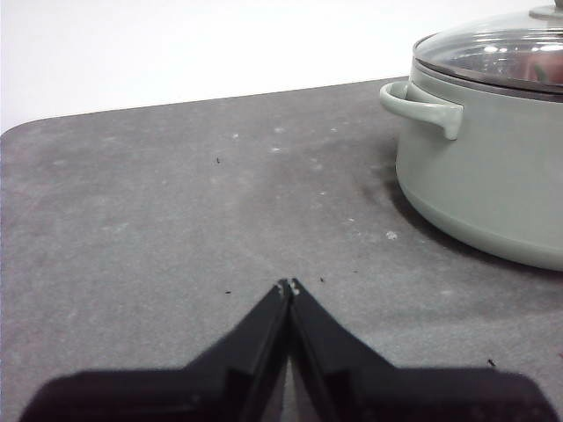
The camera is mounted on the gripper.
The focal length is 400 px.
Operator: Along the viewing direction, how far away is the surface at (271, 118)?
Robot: approximately 64 centimeters
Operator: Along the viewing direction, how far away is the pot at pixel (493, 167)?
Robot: approximately 27 centimeters
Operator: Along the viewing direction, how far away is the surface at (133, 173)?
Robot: approximately 49 centimeters
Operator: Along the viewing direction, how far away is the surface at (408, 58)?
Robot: approximately 80 centimeters
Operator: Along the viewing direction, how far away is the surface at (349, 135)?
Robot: approximately 55 centimeters
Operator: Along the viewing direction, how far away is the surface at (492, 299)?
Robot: approximately 28 centimeters
